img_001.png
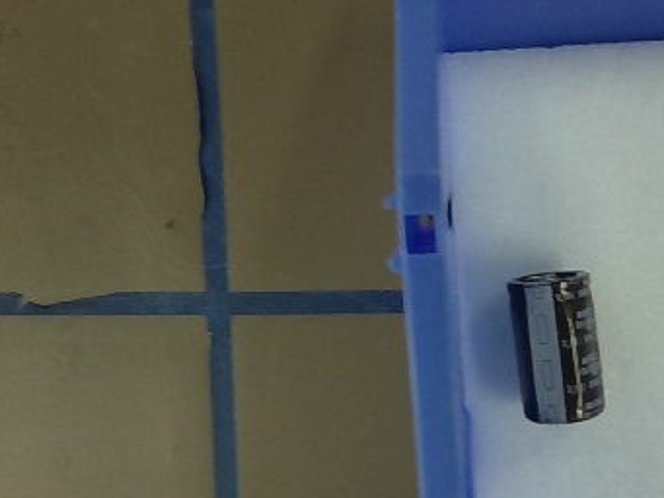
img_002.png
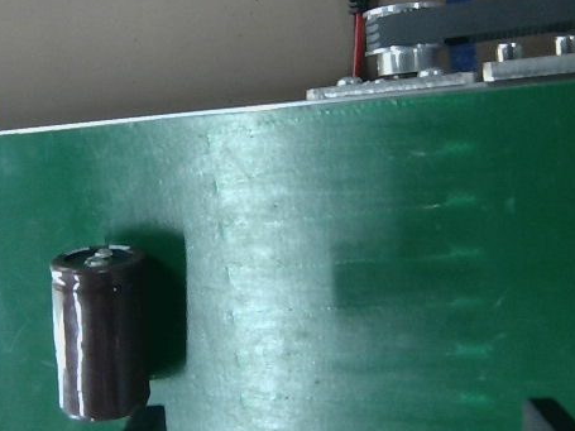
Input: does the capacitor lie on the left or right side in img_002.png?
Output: left
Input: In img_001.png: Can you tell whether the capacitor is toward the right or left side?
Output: right
